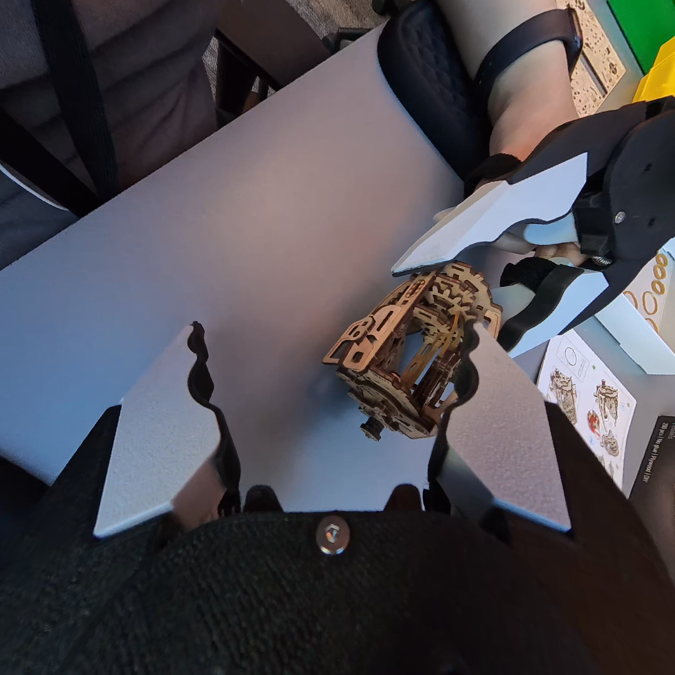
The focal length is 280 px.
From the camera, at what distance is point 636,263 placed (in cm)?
16.8

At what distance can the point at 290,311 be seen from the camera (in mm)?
180

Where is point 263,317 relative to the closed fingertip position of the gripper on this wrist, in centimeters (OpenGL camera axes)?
(-4.4, -0.1, -2.1)

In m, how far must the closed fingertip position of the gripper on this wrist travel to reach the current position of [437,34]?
0.264

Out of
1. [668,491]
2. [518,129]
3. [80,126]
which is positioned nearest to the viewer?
[80,126]

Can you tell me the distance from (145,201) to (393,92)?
0.212 m

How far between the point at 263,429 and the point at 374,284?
12.2 centimetres

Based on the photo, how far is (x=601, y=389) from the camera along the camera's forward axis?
0.936ft

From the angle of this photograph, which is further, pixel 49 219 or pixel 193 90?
pixel 193 90

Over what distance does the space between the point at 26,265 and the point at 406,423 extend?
19.9cm

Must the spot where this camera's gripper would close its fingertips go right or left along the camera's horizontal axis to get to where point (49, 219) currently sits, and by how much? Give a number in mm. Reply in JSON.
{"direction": "left", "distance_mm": 152}

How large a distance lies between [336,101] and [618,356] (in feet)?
1.226

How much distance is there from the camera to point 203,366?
9.9 cm

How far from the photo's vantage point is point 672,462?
279 mm

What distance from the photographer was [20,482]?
4.77 inches

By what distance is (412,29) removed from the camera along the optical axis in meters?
0.223

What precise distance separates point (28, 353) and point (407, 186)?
25.6cm

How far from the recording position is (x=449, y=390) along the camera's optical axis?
0.653 feet

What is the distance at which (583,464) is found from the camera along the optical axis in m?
0.065

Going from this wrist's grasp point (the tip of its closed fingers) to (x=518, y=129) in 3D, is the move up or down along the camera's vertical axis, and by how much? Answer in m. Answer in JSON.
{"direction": "up", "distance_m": 0.118}

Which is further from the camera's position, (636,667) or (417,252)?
(417,252)

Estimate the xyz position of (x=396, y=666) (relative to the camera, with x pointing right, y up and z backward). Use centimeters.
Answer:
(0.8, -4.3, -3.7)

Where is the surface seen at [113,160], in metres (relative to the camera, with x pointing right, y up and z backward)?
(-0.120, 0.095, -0.152)

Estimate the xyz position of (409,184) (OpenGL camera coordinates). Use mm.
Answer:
(58, 123, -228)

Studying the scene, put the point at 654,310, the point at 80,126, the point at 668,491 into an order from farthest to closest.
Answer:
the point at 654,310, the point at 668,491, the point at 80,126

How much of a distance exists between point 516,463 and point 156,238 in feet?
0.620

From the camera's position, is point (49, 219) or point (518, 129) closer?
point (49, 219)
